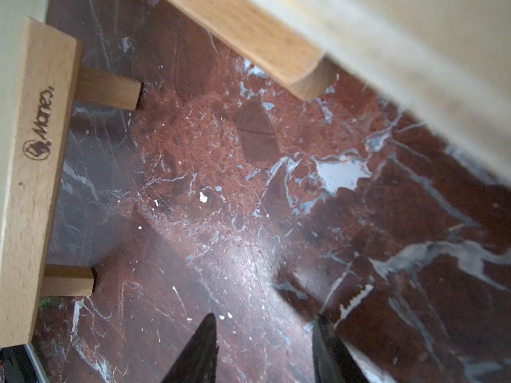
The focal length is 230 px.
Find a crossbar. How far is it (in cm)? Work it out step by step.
Position in the image: (36, 186)
Edge pixels: (17, 344), (53, 28)
Span in the image = √((53 − 17)² + (344 − 28)²) = 318 px
Physical span ≈ 18.7 cm
Distance from the camera = focal length × physical span ÷ span in the image = 230 × 18.7 ÷ 318 = 13.5 cm
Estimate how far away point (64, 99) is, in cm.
12.1
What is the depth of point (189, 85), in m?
0.137
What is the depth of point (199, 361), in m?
0.069
